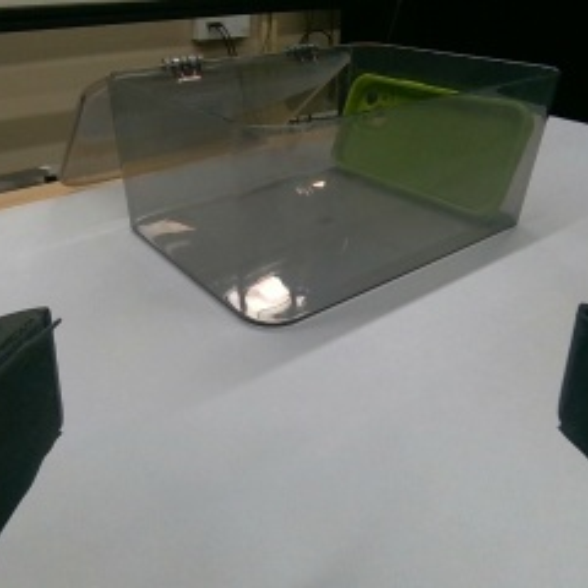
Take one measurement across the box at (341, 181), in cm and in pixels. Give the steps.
Real size ≈ 25.2 cm
Endpoints: (128, 200), (533, 164)
Size in the image = sqrt((533 - 128)^2 + (200 - 164)^2) = 407 px
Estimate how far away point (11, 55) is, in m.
1.224
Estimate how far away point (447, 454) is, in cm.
19.2
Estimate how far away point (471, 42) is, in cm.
119.5
